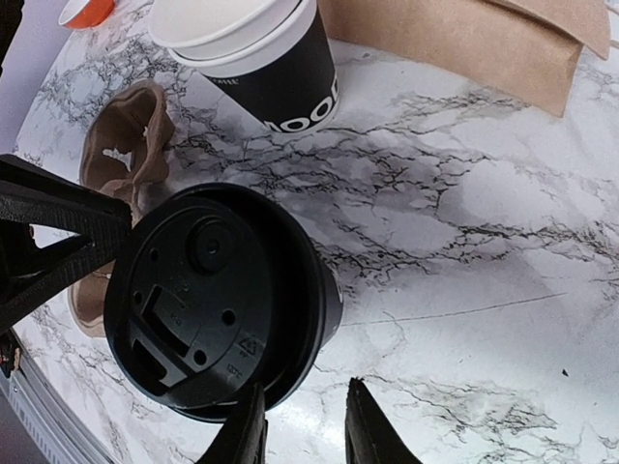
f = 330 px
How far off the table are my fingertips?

about 110 millimeters

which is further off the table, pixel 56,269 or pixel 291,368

pixel 56,269

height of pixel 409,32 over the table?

about 19 millimeters

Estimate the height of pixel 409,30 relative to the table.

about 21 millimeters

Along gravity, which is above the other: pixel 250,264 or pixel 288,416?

pixel 250,264

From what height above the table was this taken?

about 208 millimeters

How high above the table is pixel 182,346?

about 118 millimeters

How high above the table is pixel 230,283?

about 121 millimeters

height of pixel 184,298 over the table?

about 120 millimeters

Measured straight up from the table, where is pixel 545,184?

about 0 millimeters

